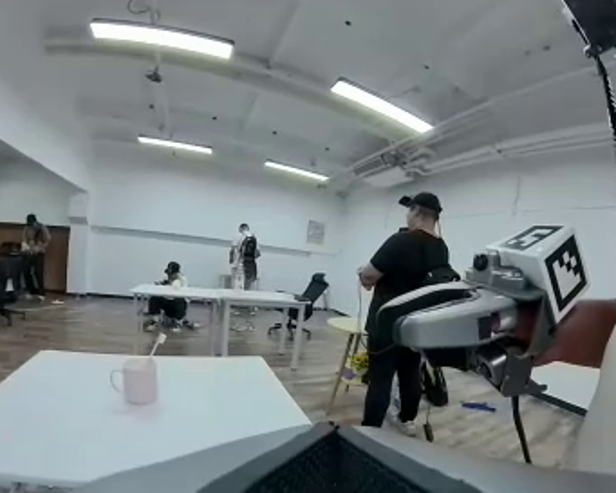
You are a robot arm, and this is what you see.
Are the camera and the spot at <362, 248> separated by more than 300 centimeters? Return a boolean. true
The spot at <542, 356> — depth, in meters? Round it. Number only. 0.19
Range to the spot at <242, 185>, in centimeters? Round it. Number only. 579
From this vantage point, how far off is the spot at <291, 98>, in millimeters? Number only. 3403
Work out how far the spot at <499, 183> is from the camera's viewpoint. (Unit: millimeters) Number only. 3073
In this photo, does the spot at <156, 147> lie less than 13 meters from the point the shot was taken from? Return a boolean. true
